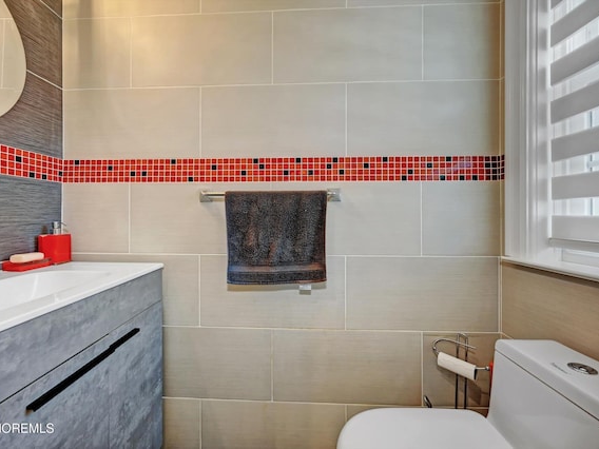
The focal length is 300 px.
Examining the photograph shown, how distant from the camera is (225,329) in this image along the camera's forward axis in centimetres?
123

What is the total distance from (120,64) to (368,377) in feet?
5.51

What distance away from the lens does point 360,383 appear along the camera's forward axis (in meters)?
1.23

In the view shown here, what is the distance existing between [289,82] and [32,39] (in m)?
1.01

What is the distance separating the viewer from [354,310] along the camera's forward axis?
123 cm

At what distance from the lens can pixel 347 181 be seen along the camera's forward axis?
1.23 metres

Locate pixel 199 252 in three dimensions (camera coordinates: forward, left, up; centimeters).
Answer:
(123, 42, -12)

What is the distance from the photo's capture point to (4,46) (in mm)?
989

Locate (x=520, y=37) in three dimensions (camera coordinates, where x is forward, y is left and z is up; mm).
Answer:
(1141, -817, 696)

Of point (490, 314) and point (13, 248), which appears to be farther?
point (490, 314)

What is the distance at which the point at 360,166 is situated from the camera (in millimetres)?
1228

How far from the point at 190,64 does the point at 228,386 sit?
1.36m

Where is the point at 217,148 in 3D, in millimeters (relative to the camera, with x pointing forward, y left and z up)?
(1234, 349, 323)

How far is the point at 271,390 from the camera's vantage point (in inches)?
48.3

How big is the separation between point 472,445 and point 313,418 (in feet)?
1.93

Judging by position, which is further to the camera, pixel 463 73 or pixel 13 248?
pixel 463 73

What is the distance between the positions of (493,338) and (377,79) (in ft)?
3.79

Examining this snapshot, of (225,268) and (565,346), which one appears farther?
(225,268)

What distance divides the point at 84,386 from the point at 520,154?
62.5 inches

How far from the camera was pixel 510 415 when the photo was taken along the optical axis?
34.6 inches

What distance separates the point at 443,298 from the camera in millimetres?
1236
